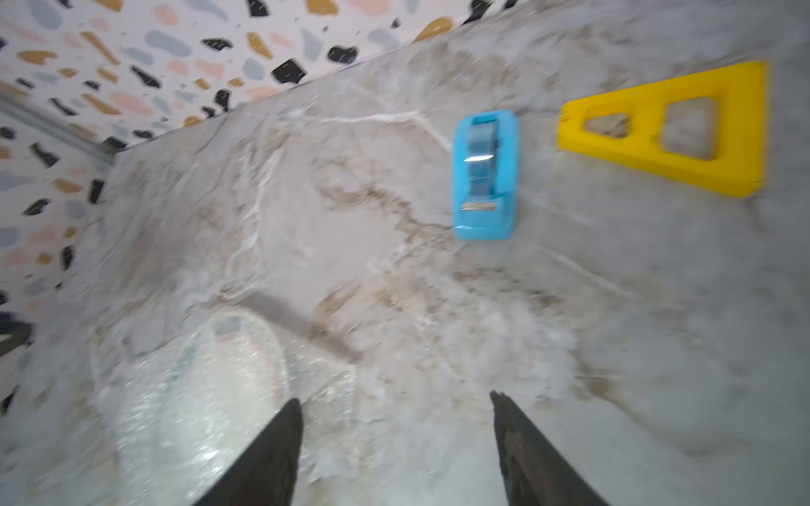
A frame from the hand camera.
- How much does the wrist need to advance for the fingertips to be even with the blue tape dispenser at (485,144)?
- 0.175m
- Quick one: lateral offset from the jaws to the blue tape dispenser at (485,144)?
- Right 0.066m
